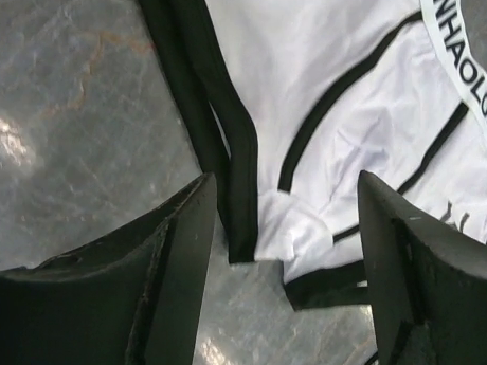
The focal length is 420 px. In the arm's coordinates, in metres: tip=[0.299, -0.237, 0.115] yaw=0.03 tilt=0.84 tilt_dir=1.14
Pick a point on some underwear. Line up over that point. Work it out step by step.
Underwear: at (300, 3)
Where the gripper would land: (213, 140)
Error right in the picture ≈ 0.056 m
Error up in the picture ≈ 0.078 m
Picture right, in the arm's axes = (cos(yaw), sin(yaw)) = (cos(0.03), sin(0.03)) = (1.000, 0.030)
Picture up, in the arm's axes = (-sin(yaw), cos(yaw)) = (-0.030, 1.000)
Move = error right × picture right + error up × picture up = 0.056 × (1.000, 0.030) + 0.078 × (-0.030, 1.000) = (0.054, 0.080) m
New position = tip + move = (0.299, -0.237) + (0.054, 0.080) = (0.353, -0.157) m
Distance to move = √(0.054² + 0.080²) = 0.097 m
Lined up before the move (within 0.02 m)? 0.097 ≥ 0.02, so no
